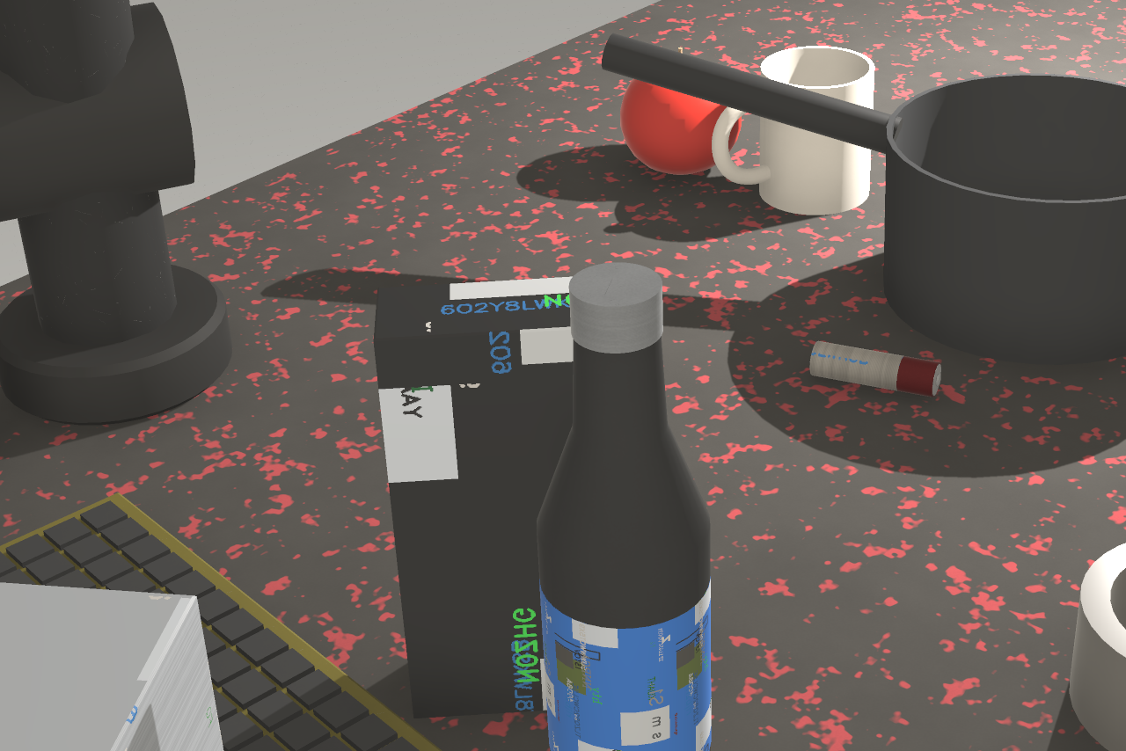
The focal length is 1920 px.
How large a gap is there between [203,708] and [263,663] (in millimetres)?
250

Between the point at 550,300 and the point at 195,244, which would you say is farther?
the point at 195,244

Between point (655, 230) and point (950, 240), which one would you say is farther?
point (655, 230)

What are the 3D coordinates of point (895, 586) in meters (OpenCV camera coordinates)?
(0.147, 0.093, 0.851)

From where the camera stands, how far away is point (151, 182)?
964mm

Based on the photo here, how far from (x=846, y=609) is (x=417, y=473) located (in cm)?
22.1

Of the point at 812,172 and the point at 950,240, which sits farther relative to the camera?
the point at 812,172

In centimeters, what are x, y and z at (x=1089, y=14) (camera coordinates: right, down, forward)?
(39.4, -27.0, 143.8)

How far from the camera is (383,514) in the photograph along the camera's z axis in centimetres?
91.5

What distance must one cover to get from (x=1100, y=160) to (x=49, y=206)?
0.586 m

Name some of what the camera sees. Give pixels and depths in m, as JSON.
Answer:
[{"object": "pot", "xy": [959, 235], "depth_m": 0.990}, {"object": "battery", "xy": [875, 368], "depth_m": 0.984}]

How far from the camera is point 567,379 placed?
2.322 ft

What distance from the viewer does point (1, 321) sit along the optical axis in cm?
102.3

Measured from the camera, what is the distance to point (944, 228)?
39.18 inches

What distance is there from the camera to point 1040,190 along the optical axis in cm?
113.1

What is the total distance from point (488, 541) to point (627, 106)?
0.518 m

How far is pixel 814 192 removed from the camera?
1.161m

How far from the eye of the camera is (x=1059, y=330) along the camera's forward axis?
99.6 centimetres
